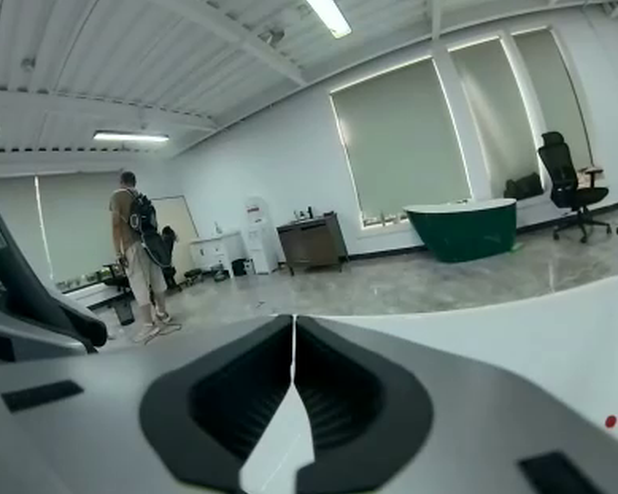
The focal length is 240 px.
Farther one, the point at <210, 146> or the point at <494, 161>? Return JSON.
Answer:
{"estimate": "point at <210, 146>"}
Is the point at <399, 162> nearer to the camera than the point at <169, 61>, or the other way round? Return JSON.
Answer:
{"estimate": "point at <169, 61>"}
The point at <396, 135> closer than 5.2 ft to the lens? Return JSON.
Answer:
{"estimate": false}
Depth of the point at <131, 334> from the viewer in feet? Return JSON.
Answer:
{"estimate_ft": 7.9}
